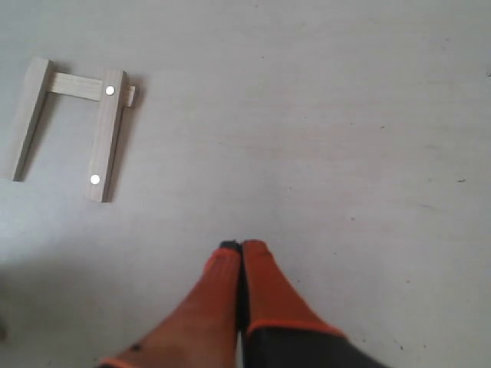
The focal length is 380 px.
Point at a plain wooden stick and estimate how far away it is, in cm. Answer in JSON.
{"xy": [38, 76], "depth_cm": 32.8}
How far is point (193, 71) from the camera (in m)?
0.32
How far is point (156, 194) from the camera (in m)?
0.30
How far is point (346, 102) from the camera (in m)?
0.28
